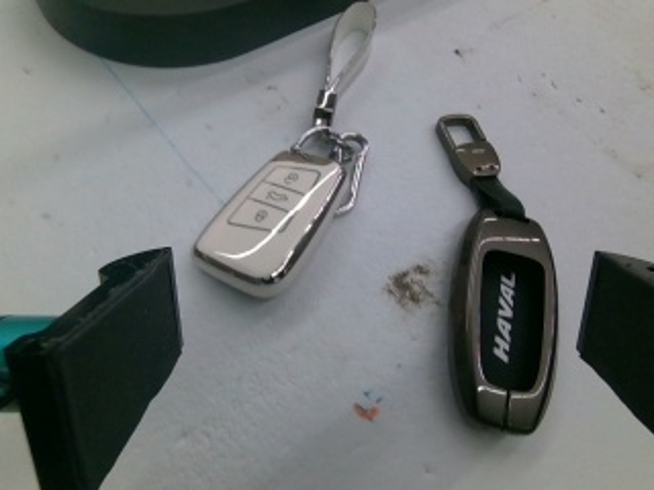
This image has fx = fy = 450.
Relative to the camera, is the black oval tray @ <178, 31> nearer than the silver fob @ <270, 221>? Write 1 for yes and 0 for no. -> 0
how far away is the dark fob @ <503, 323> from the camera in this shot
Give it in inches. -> 7 in
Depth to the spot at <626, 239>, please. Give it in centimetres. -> 21 cm
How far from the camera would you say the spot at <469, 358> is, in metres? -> 0.16 m
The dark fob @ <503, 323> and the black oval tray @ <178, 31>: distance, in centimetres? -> 20 cm
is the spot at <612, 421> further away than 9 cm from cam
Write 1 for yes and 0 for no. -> 1
